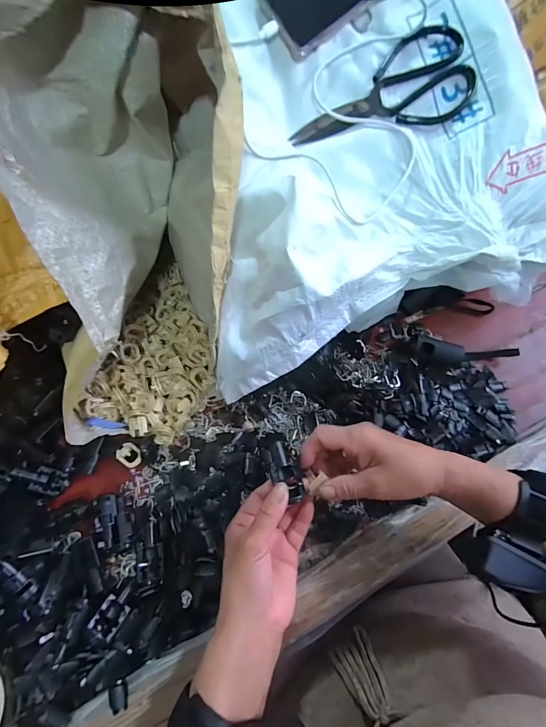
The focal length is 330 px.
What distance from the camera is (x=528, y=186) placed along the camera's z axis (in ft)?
1.218

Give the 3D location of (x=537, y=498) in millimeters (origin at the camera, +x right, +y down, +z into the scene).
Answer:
(208, 106, 260)

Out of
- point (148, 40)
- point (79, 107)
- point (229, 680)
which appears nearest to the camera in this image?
point (229, 680)

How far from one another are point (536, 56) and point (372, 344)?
43.9 cm

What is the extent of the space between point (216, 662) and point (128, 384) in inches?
10.76

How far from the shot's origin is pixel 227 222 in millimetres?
287

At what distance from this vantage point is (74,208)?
285mm

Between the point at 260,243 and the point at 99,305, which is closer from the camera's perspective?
the point at 99,305

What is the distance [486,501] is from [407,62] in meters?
0.462

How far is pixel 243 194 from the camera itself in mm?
349

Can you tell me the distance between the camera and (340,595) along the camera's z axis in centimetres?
32.5

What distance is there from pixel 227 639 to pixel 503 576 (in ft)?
0.697

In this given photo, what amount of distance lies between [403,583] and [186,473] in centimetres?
30.3

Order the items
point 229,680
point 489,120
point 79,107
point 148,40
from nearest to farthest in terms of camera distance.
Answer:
point 229,680 → point 148,40 → point 79,107 → point 489,120

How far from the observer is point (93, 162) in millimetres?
325

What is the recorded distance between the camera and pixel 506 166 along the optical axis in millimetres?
365

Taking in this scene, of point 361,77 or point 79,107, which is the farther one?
point 361,77

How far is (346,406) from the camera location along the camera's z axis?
1.305 ft

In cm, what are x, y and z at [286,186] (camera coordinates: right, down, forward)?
(1.4, -17.7, 33.8)

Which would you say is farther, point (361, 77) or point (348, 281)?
point (361, 77)

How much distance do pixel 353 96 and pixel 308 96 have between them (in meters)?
0.050

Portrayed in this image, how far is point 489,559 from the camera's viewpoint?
25.5 cm

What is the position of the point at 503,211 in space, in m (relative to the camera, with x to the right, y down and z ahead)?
(0.262, -0.173, 0.380)
